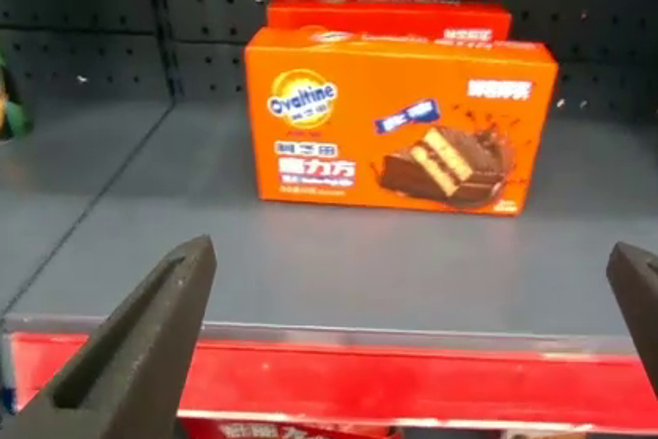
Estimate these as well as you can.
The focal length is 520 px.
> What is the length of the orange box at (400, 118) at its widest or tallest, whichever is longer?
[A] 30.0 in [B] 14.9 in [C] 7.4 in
[C] 7.4 in
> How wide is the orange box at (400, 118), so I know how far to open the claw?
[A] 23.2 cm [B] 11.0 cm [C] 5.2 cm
[B] 11.0 cm
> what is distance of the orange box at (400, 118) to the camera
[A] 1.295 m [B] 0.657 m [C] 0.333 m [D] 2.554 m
[C] 0.333 m
